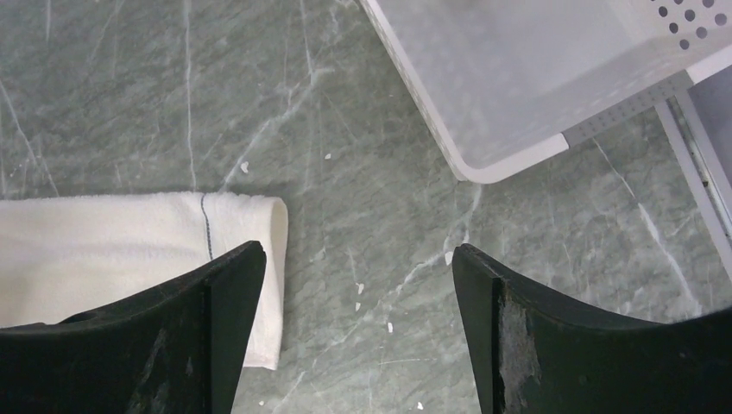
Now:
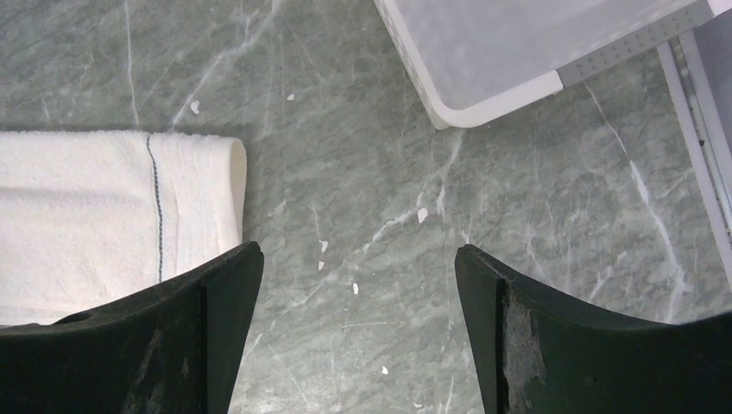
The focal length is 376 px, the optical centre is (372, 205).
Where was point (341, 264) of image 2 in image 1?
[376, 304]
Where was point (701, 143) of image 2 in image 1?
[705, 184]
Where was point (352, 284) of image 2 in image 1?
[387, 323]
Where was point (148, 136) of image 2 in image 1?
[202, 196]
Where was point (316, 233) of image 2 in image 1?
[353, 276]
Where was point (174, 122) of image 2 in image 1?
[226, 181]
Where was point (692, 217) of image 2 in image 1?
[703, 254]
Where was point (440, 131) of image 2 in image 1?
[462, 182]
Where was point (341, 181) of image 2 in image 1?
[374, 229]
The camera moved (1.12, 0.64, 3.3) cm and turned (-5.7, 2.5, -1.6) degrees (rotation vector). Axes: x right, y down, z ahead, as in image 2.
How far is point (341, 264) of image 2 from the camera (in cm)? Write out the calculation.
Match in image 1: (376, 304)
Lens distortion: small
Corrected for the turn = (376, 304) rotated by (5.7, -2.5, 1.6) degrees = (357, 265)
Shift in x = 357 - 341 = 16 px
Pixels from centre = 357 - 372 = -15 px
Depth = (focal length * move right - pixels from centre * move ahead) / shift = (376 * 1.12 - (-15) * 3.3) / 16 = (421.12 - (-49.5)) / 16 = 470.62 / 16 = 29.4 cm
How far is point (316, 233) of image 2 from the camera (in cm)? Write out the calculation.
Match in image 1: (353, 276)
Lens distortion: small
Corrected for the turn = (353, 276) rotated by (5.7, -2.5, 1.6) degrees = (335, 237)
Shift in x = 335 - 316 = 19 px
Pixels from centre = 335 - 372 = -37 px
Depth = (focal length * move right - pixels from centre * move ahead) / shift = (376 * 1.12 - (-37) * 3.3) / 19 = (421.12 - (-122.1)) / 19 = 543.22 / 19 = 28.6 cm
